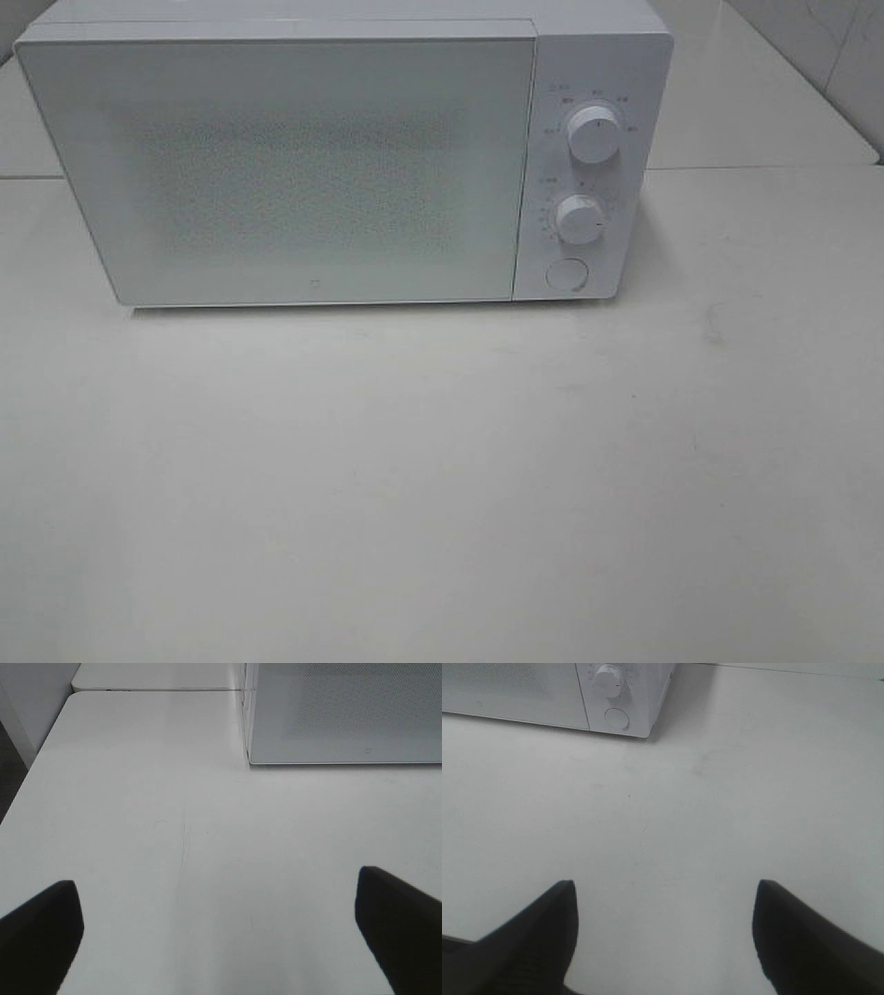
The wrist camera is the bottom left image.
Camera view: the faint scratch at (183, 850) left or right of the gripper?
Left, as far as I can tell.
